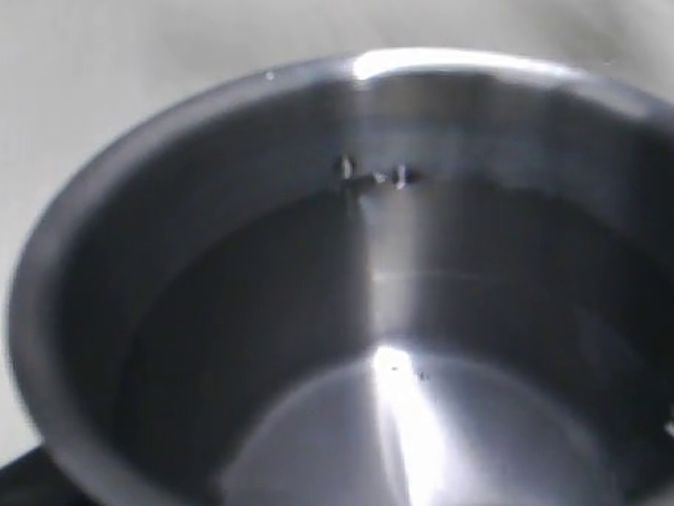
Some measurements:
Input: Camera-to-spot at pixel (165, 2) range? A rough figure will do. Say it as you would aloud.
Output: Three hundred thirty millimetres.
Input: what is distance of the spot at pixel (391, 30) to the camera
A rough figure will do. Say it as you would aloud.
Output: Two hundred ninety-two millimetres.
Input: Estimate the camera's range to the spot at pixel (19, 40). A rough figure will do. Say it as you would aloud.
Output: Three hundred ten millimetres.
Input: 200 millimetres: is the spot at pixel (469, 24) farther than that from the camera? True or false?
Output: True.
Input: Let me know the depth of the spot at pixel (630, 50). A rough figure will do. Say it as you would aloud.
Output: Two hundred sixty-three millimetres.
